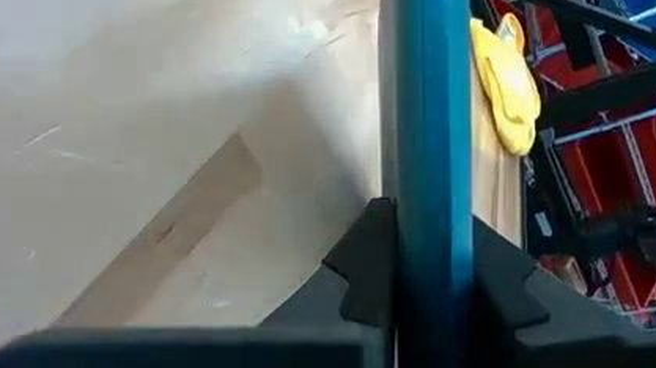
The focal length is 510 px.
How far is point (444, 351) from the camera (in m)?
0.07
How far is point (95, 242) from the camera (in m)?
0.12
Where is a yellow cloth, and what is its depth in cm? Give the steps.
Pixel: (508, 87)
Edges: (495, 34), (525, 153)
Apparent span = sqrt((525 - 495)**2 + (153 - 34)**2) = 123 px
True span ~ 13.9 cm
Depth = focal length * true span / apparent span = 510 * 13.9 / 123 = 57.6 cm
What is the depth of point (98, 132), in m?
0.13
